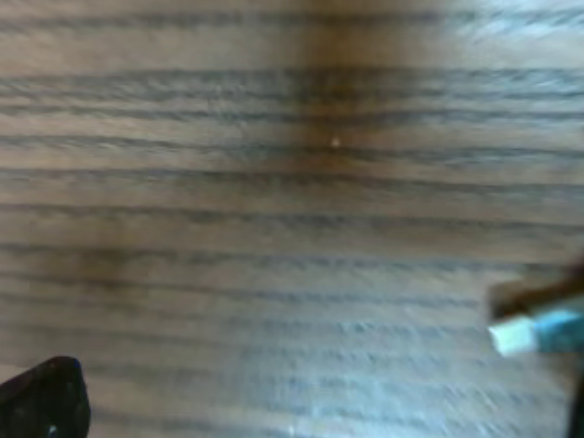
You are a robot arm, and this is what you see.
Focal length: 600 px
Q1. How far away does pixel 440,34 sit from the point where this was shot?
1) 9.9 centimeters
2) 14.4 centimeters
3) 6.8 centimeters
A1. 1

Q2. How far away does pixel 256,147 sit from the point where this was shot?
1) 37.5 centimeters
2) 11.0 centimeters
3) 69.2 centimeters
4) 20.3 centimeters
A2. 2

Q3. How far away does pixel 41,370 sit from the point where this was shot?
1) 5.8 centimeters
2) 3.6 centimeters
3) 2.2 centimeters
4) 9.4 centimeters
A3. 4

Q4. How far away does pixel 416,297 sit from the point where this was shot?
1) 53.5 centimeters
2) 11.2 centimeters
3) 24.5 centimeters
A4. 2

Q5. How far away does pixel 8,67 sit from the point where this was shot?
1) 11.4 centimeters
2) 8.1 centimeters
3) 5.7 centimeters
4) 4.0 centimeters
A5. 1

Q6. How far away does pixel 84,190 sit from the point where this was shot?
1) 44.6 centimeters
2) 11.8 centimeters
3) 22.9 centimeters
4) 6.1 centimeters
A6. 2

